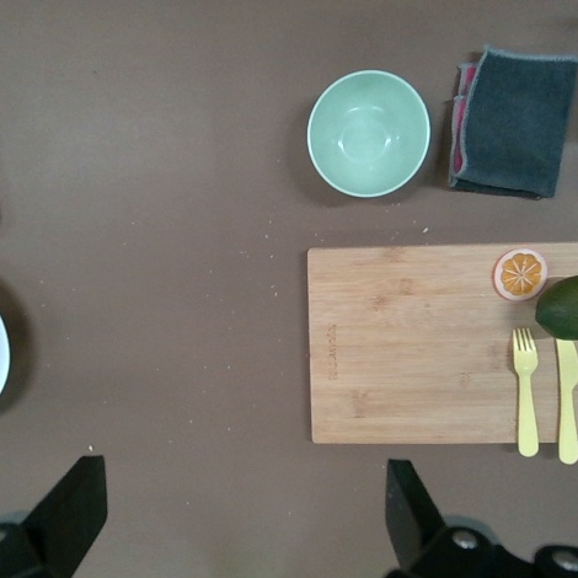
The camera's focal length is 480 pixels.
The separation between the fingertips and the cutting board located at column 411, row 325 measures 41.2 cm.
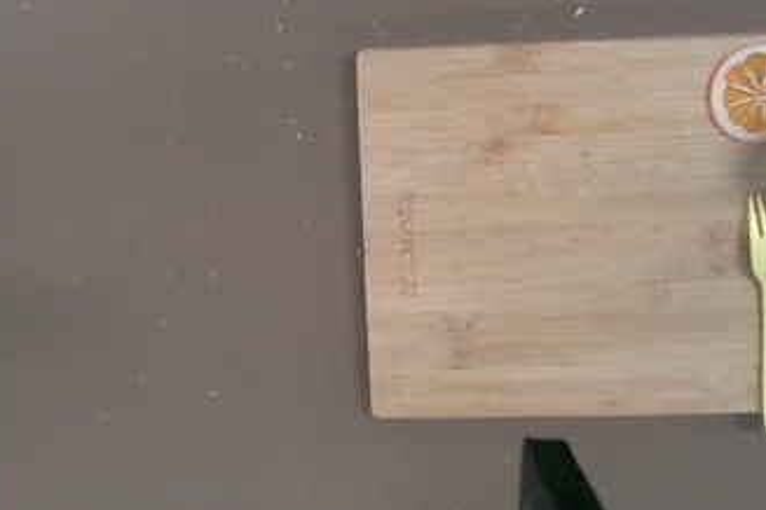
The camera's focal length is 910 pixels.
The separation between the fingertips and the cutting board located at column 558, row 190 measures 41.2 cm.
